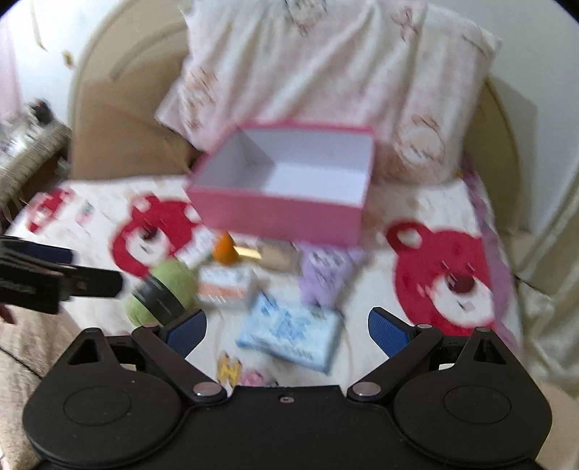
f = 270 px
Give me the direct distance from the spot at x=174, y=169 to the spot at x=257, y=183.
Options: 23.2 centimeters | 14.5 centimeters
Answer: 23.2 centimeters
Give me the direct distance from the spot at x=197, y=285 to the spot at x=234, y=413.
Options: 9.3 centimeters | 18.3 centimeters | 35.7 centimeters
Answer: 35.7 centimeters
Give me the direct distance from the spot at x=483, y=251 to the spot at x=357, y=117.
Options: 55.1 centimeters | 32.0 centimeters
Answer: 32.0 centimeters
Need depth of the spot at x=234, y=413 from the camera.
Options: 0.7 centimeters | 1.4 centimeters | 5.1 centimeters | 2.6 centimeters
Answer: 5.1 centimeters
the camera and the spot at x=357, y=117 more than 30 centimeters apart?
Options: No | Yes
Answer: Yes
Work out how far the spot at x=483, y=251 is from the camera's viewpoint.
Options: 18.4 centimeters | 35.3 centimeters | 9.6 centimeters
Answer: 35.3 centimeters
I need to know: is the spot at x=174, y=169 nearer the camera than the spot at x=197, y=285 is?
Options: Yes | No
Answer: No
